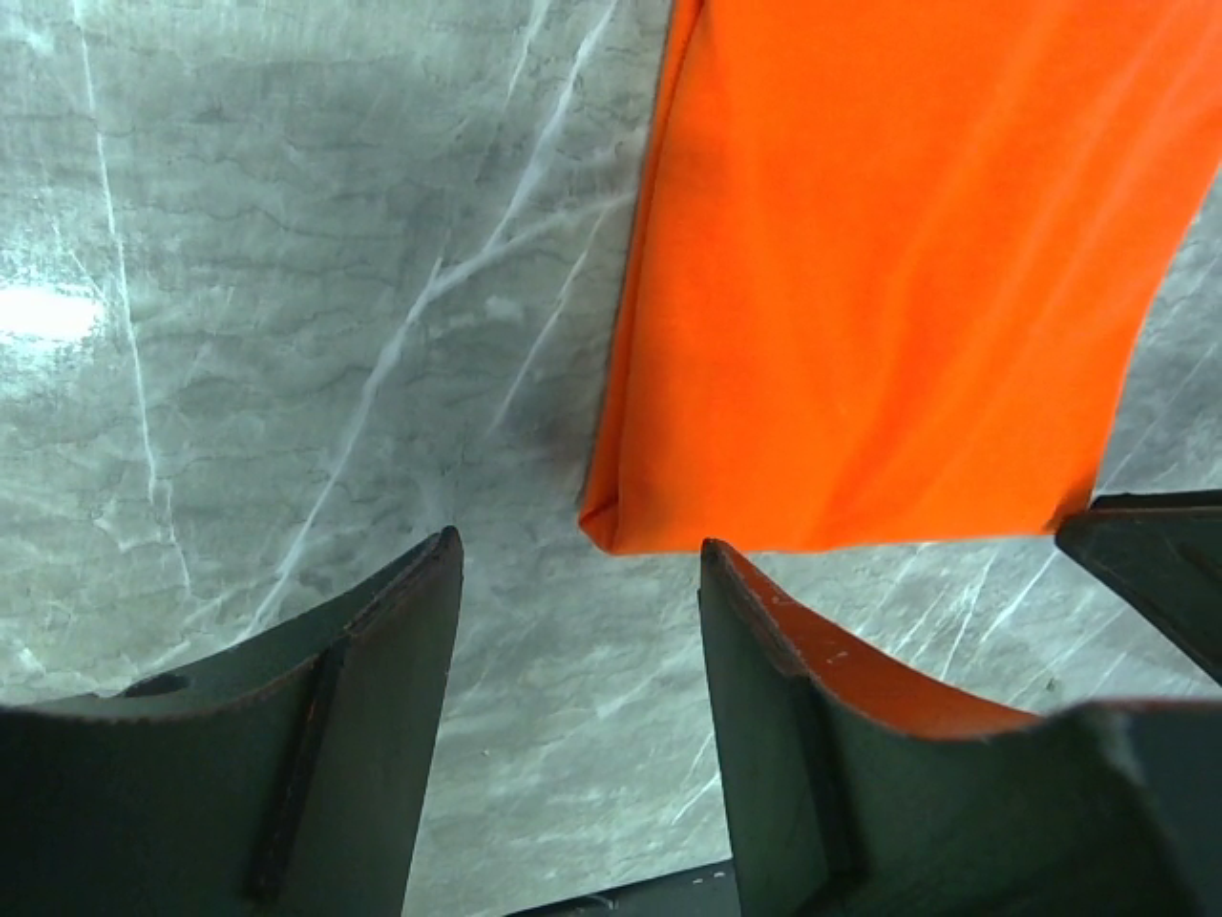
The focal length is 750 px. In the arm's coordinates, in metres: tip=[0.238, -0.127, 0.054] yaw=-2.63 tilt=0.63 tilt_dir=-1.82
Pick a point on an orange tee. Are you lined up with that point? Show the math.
Orange tee: at (913, 214)
Going straight down, the gripper lands at: (503, 462)
Error right in the picture ≈ 0.101 m
Error up in the picture ≈ 0.058 m
Picture right, in the arm's axes = (cos(yaw), sin(yaw)) = (cos(-2.63), sin(-2.63)) = (-0.872, -0.490)
Picture up, in the arm's axes = (-sin(yaw), cos(yaw)) = (0.490, -0.872)
Move = error right · picture right + error up · picture up = 0.101 · (-0.872, -0.490) + 0.058 · (0.490, -0.872) = (-0.060, -0.100) m
Goal = tip + move = (0.238, -0.127) + (-0.060, -0.100) = (0.178, -0.227) m
Distance to move = √((-0.060)² + (-0.100)²) = 0.117 m
Lined up (within 0.02 m)? 0.117 ≥ 0.02, so no
